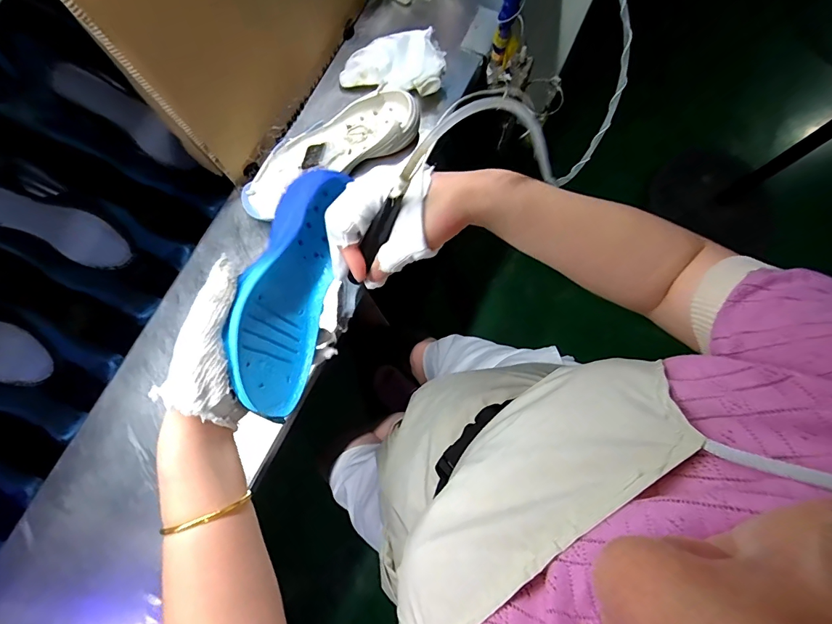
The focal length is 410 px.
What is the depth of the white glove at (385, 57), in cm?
63.9
